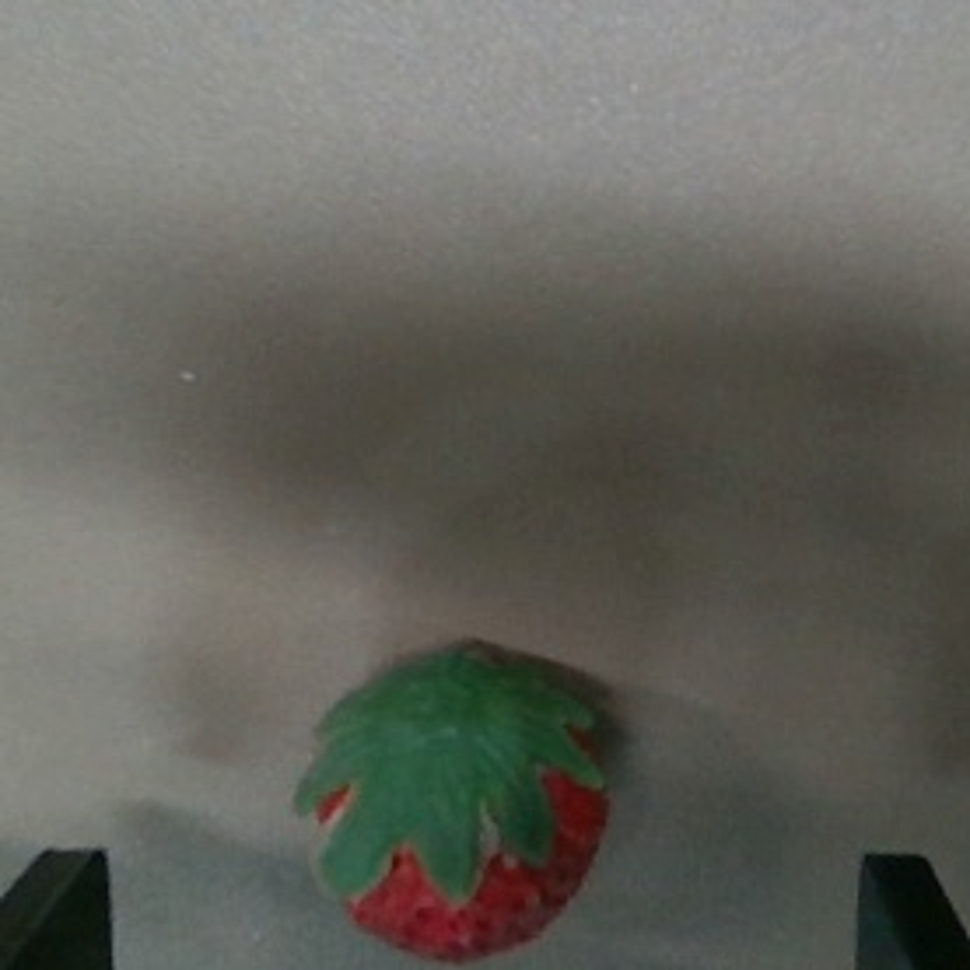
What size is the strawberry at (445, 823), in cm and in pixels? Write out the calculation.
Physical span ≈ 3.2 cm
Edge pixels: (402, 946), (506, 652)
Span in the image = sqrt((506 - 402)^2 + (946 - 652)^2) = 312 px
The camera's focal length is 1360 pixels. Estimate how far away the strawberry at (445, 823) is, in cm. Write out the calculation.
Distance = focal length * physical span / span in the image = 1360 * 3.2 / 312 = 13.9 cm
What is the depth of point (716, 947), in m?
0.16
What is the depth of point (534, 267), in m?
0.14
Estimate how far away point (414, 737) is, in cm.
14.0
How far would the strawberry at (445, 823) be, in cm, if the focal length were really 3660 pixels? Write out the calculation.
Distance = focal length * physical span / span in the image = 3660 * 3.2 / 312 = 37.5 cm
